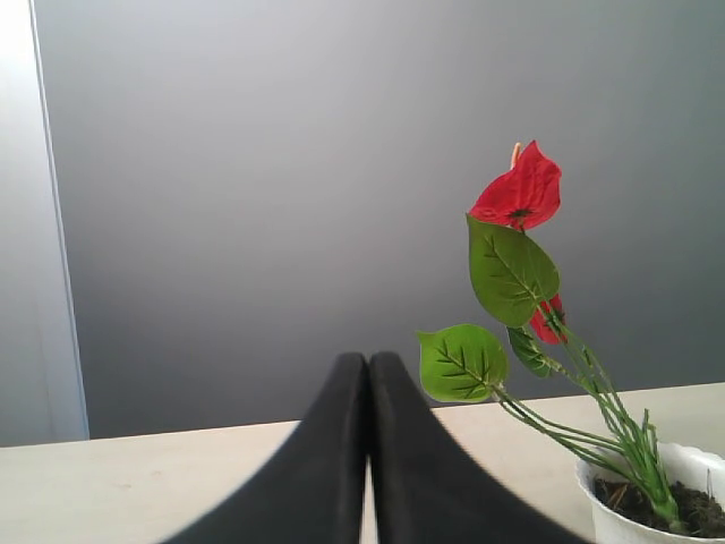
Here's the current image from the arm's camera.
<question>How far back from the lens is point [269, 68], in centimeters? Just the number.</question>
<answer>67.7</answer>
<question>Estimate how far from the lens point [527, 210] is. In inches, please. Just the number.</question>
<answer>14.4</answer>
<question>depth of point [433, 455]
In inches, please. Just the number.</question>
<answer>3.2</answer>
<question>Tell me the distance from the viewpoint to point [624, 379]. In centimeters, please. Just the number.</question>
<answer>93.8</answer>
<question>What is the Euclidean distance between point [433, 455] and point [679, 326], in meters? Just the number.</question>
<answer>0.984</answer>
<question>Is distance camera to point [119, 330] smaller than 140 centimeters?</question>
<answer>yes</answer>
